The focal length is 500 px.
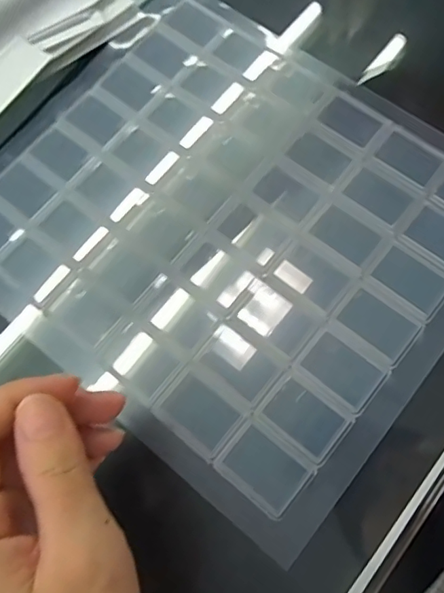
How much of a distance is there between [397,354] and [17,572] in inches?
7.22

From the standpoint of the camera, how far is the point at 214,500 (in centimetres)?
24.4

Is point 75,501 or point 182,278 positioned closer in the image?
point 75,501

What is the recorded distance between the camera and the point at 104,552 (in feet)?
0.586

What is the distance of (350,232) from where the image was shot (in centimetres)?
27.3

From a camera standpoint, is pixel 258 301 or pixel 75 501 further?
pixel 258 301

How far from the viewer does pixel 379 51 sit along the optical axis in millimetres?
421

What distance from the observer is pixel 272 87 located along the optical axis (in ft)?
1.025

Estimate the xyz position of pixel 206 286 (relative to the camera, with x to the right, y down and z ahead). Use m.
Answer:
(-0.007, -0.005, 0.280)

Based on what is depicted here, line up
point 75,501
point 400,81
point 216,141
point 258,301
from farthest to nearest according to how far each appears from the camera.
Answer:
point 400,81 → point 216,141 → point 258,301 → point 75,501

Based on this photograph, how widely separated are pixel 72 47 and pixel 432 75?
0.929 ft

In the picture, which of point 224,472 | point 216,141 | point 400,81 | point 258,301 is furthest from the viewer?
point 400,81

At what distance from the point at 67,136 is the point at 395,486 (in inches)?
15.85

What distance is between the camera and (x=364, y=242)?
0.885 ft

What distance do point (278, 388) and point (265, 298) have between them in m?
0.049

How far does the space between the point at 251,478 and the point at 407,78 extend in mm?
361

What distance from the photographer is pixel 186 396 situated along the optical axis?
26.1 cm

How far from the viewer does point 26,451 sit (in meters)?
0.190

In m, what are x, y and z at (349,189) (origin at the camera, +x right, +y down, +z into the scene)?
(0.074, -0.061, 0.284)

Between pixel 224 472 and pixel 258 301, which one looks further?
pixel 258 301

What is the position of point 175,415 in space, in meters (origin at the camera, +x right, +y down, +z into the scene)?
(-0.022, 0.060, 0.260)

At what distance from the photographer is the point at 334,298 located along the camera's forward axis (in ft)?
0.866

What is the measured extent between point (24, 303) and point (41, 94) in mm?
139
